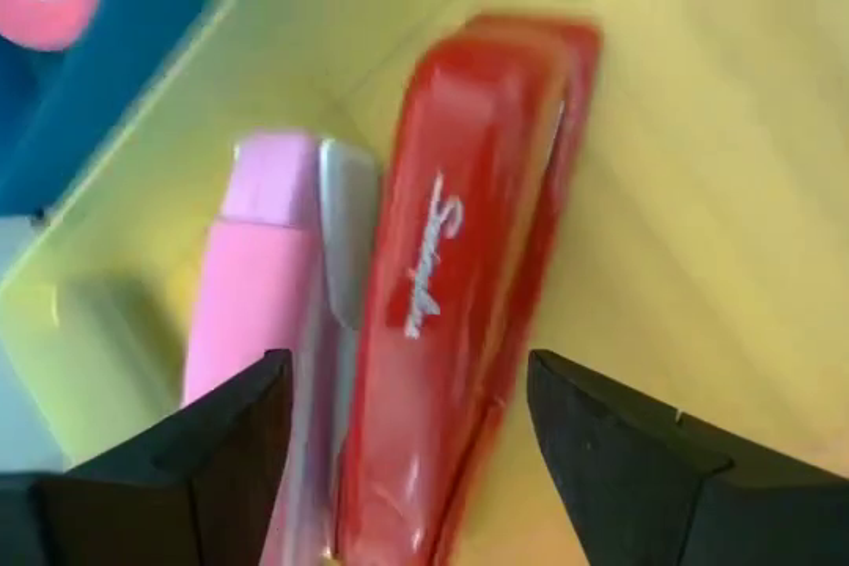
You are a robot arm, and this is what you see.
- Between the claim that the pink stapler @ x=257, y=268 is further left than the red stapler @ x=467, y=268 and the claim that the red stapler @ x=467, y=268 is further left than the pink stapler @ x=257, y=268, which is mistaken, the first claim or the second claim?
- the second claim
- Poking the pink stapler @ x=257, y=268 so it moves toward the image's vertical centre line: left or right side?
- left
